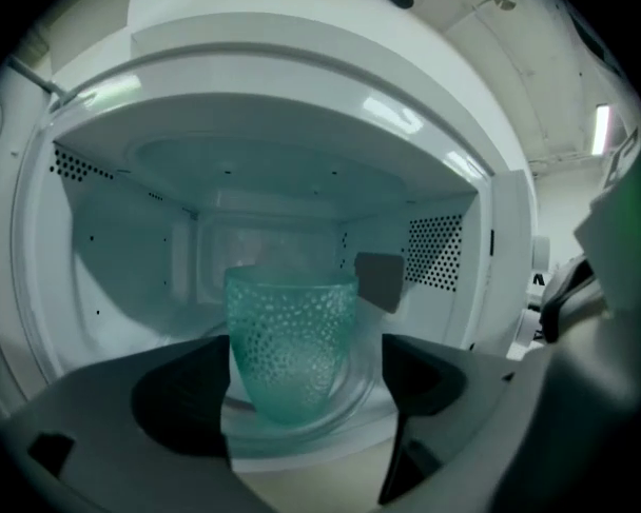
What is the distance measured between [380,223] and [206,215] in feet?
0.974

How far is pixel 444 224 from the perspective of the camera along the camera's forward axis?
0.119m

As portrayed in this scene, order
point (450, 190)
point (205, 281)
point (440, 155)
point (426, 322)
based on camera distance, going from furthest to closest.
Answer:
point (205, 281), point (426, 322), point (450, 190), point (440, 155)

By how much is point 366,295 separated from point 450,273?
0.427 ft

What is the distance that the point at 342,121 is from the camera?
57 mm

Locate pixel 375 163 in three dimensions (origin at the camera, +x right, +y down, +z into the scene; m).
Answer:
(0.035, -0.059, 0.090)

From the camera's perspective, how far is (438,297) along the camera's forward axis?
0.119 metres

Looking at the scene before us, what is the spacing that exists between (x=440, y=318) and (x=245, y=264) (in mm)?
304

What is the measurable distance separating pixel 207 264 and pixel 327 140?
0.298 meters

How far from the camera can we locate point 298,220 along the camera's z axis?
0.310m

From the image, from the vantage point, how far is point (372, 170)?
0.100 metres

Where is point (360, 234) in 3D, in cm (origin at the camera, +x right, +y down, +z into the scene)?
(6.5, -3.7, 25.7)

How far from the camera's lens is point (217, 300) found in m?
0.267

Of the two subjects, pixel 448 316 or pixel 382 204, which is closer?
pixel 448 316

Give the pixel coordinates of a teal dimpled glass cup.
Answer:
(289, 344)

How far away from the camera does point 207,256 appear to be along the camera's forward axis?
10.28 inches

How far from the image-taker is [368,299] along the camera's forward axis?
0.220 meters

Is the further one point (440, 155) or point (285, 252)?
point (285, 252)

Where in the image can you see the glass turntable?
[362, 396]
